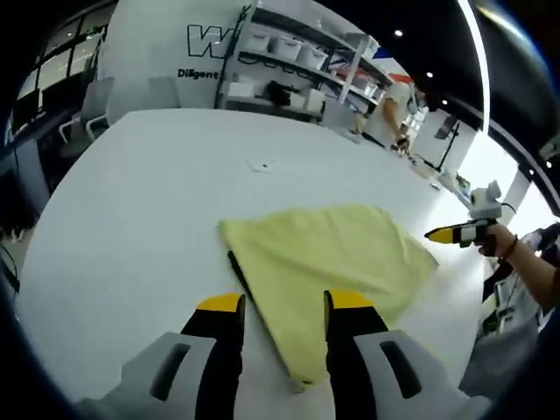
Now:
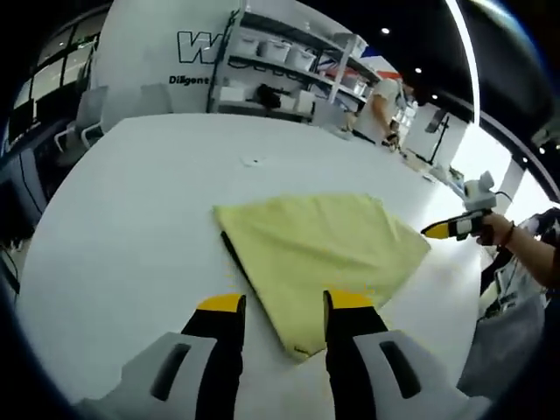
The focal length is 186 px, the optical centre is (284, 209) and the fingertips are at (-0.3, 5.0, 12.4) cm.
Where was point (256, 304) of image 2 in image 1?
[264, 333]
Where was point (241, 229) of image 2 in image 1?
[248, 247]
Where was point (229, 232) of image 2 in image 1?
[236, 250]
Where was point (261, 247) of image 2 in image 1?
[269, 267]
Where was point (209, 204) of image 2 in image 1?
[215, 216]
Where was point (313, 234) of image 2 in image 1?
[323, 253]
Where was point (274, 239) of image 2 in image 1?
[283, 259]
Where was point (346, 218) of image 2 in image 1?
[357, 234]
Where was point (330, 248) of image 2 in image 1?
[340, 271]
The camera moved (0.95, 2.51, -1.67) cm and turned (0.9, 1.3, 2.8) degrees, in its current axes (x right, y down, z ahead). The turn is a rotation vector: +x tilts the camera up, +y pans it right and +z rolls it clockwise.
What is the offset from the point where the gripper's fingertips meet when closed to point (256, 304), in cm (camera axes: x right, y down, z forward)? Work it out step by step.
Same point in image 1: (264, 333)
Lens distortion: too large to triangulate
Depth by eye ~ 16.2 cm
Right of the camera ~ -2.6 cm
Down from the camera ~ 9.1 cm
Offset = (right, down, depth) - fingertips = (-2.6, 9.1, 16.2) - (-0.3, 5.0, 12.4) = (-2.3, 4.1, 3.8) cm
Between the fingers? no
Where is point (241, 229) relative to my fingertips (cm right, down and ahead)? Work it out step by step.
Same point in image 1: (248, 247)
Lens distortion: small
With the camera's turn undone = (248, 247) rotated by (-0.9, -1.3, -2.8) degrees = (245, 252)
Disparity in y = 252 - 229 = 23 px
Pixels from centre = 252 - 209 = 43 px
Depth = (focal length * move down - pixels from centre * move ahead) / disparity = (186 * 2.51 - 43 * (-1.67)) / 23 = (466.86 - (-71.81)) / 23 = 538.67 / 23 = 23.4 cm
Right of the camera = (x - centre x) * depth / focal length = (241 - 284) * 23.4 / 186 = -5.4 cm
Down from the camera = (y - centre y) * depth / focal length = (229 - 209) * 23.4 / 186 = 2.5 cm
Offset = (right, down, depth) - fingertips = (-5.4, 2.5, 23.4) - (-0.3, 5.0, 12.4) = (-5.1, -2.5, 11.0) cm
Between the fingers? no
